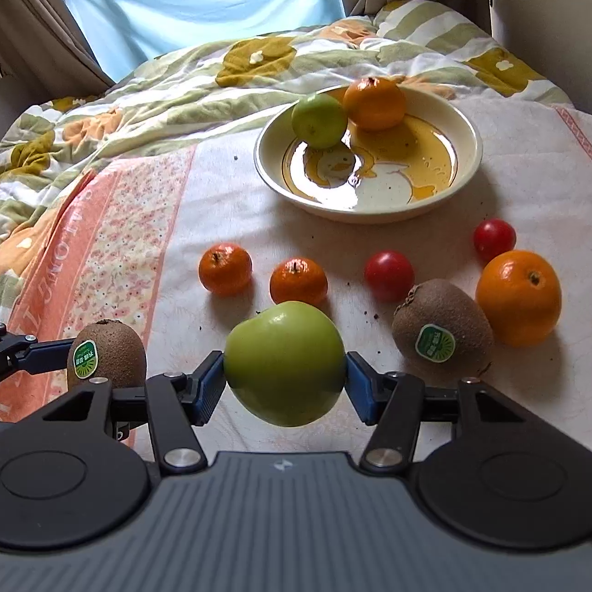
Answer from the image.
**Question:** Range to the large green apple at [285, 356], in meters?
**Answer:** I'd say 0.118 m.

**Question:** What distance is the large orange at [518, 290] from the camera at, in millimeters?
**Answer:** 156 mm, roughly.

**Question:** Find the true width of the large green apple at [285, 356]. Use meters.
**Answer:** Around 0.046 m across.

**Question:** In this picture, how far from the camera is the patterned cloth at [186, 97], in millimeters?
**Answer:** Somewhere near 868 mm.

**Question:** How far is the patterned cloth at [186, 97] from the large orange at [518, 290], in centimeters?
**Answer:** Roughly 97.4 cm.

